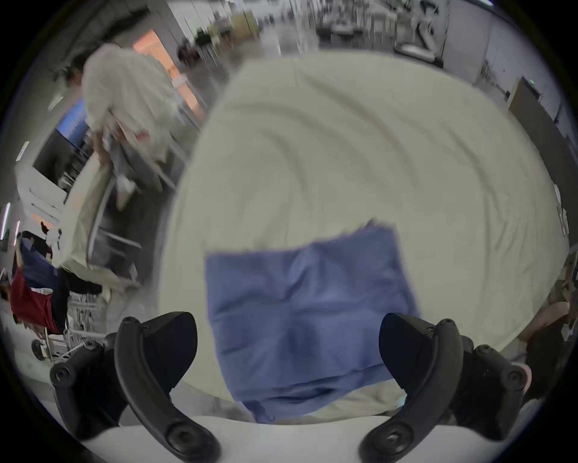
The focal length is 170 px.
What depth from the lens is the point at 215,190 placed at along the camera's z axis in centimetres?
30.0

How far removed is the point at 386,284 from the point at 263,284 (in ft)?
0.518

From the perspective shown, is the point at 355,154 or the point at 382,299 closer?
the point at 382,299

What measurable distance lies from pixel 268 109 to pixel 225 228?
1.070ft

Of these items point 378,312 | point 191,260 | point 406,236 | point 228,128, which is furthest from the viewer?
point 228,128

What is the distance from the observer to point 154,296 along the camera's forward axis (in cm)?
76.7

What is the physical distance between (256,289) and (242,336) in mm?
66

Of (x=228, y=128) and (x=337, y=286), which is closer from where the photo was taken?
(x=337, y=286)

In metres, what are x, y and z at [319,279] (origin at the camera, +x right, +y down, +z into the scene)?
(0.037, 0.059, 0.203)

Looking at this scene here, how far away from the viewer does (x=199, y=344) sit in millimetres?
204

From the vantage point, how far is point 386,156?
256 mm

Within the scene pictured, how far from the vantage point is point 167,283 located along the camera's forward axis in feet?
0.824

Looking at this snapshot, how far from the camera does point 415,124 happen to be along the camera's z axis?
0.273 meters

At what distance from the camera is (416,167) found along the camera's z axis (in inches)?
9.40

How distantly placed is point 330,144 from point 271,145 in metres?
0.115

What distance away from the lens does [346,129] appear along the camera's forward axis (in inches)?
11.53

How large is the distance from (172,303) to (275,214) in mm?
238

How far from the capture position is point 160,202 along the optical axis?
1012 millimetres

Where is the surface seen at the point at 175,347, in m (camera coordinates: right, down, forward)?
(-0.058, 0.059, 0.061)

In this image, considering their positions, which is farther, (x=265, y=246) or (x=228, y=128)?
(x=228, y=128)

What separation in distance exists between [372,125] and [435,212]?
8.50 inches

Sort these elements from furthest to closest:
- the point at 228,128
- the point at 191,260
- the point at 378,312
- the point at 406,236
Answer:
the point at 228,128 > the point at 191,260 > the point at 406,236 > the point at 378,312

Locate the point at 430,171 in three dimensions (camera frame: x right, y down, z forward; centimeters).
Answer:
(26.0, -11.3, 23.2)
